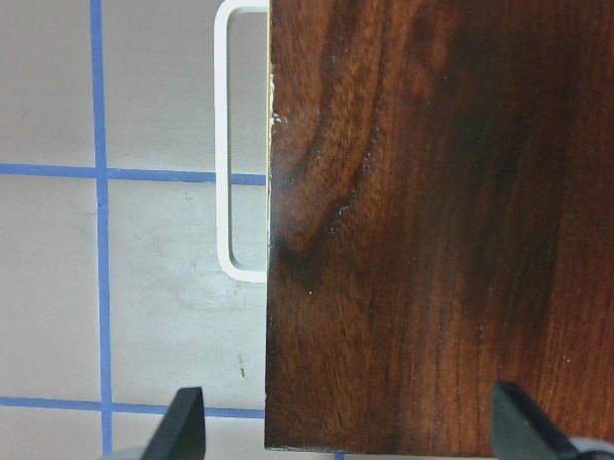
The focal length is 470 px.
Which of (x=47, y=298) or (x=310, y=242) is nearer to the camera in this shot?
(x=310, y=242)

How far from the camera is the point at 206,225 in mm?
449

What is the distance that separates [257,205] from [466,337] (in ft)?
0.829

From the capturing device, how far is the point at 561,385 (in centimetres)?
24.5

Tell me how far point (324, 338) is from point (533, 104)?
0.154m

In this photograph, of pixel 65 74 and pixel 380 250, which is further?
pixel 65 74

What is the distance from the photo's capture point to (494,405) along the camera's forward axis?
143 millimetres

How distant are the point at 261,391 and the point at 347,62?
0.359m

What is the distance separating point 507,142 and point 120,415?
451mm

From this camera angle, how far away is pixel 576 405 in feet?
0.809

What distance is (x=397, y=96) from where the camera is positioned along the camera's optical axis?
8.83 inches

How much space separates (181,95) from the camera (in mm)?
430

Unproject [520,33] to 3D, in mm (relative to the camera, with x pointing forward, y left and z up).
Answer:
(219, -100, 92)

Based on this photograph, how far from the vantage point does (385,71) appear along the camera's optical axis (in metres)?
0.222

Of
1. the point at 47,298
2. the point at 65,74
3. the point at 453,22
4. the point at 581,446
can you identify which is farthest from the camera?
the point at 47,298

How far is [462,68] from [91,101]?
0.345 meters

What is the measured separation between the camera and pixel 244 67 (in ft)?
1.393

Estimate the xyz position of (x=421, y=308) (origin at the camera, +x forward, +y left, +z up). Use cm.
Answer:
(24.1, -5.9, -4.0)

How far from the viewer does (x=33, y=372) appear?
0.476m

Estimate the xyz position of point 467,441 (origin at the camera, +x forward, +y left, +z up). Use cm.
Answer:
(25.1, -8.6, -11.3)

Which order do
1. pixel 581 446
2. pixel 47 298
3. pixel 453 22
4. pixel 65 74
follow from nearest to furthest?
pixel 453 22 < pixel 581 446 < pixel 65 74 < pixel 47 298

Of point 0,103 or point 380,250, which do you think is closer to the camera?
point 380,250

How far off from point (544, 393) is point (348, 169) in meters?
0.156
